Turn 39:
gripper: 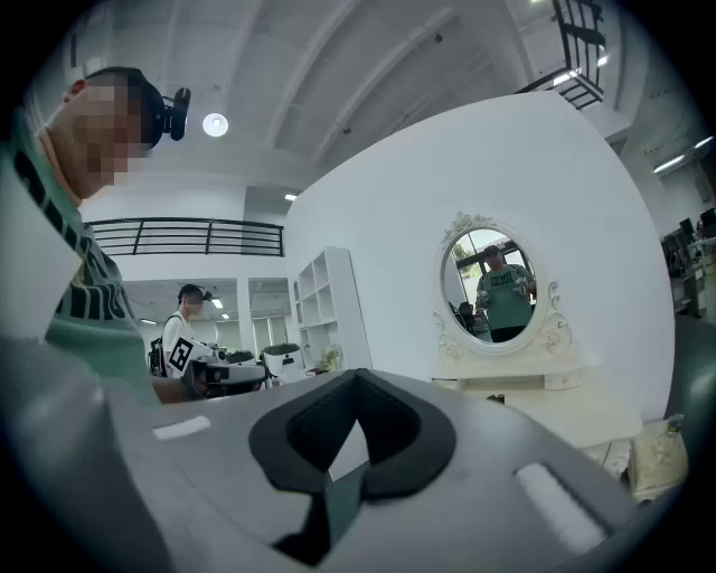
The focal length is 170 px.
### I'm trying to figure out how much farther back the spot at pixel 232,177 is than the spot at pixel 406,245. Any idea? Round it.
2.1 m

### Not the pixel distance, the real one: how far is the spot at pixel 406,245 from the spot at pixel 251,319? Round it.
2.7 m

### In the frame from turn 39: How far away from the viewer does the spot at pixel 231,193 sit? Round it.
3.1 m

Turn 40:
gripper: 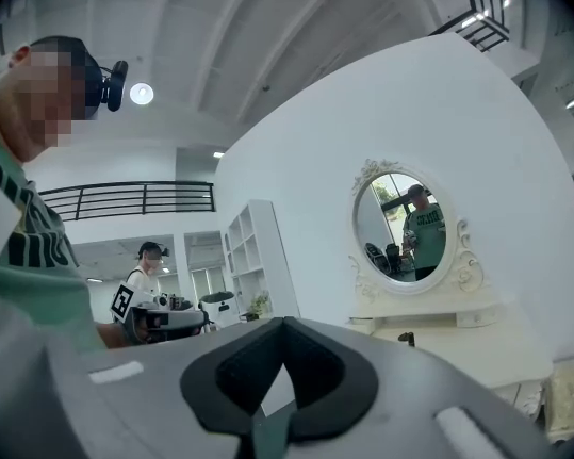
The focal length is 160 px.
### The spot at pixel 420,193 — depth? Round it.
0.6 m

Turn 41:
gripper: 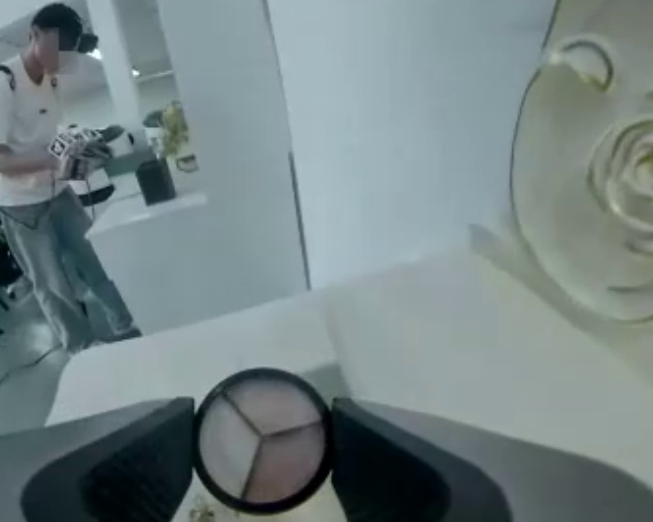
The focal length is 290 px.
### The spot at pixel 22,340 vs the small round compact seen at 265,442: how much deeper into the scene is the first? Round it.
1.0 m

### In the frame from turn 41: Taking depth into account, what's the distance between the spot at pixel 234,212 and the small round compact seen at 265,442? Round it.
0.8 m

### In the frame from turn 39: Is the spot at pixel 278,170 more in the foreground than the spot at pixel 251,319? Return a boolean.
false

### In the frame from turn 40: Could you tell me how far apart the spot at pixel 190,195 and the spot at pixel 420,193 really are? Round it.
3.9 m

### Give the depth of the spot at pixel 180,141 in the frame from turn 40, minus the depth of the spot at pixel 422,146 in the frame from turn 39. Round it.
2.8 m

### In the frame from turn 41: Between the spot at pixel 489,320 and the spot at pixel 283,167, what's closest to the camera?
the spot at pixel 489,320

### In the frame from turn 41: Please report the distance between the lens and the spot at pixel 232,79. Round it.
0.6 m

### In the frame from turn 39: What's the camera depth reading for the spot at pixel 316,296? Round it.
1.6 m

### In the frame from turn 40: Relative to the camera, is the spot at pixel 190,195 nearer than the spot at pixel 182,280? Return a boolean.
false

